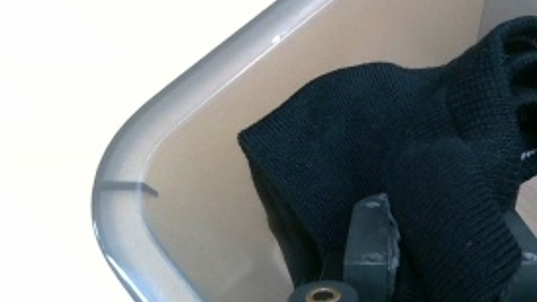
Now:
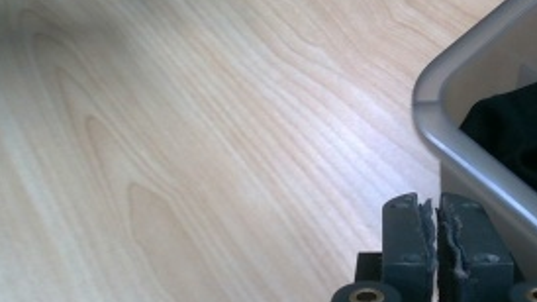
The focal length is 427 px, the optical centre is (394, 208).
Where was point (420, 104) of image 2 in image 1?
[109, 189]
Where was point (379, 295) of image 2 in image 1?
on the gripper
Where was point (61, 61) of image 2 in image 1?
out of view
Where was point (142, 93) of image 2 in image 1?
out of view
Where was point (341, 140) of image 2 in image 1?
hidden
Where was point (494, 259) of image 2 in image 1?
on the gripper
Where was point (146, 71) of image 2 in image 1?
out of view
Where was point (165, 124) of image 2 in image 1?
out of view
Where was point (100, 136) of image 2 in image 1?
out of view
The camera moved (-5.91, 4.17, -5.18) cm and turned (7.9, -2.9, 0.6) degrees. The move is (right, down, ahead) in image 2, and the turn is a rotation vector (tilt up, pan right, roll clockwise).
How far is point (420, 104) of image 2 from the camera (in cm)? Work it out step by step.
In image 1: (109, 189)
Lens distortion: small
Without the rotation = (109, 189) rotated by (-7.9, 2.9, -0.6) degrees = (138, 250)
Parallax in x = 138 − 420 = -282 px
Pixels from centre = 138 − 394 = -256 px
Depth = (focal length × move right − pixels from centre × move ahead) / parallax = (427 × (-5.91) − (-256) × (-5.18)) / (-282) = (-2523.57 − 1326.08) / (-282) = -3849.65 / (-282) = 13.7 cm
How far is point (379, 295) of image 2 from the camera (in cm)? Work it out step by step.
In image 1: it moves with the camera, so can't triangulate
Estimated depth ≈ 7.2 cm
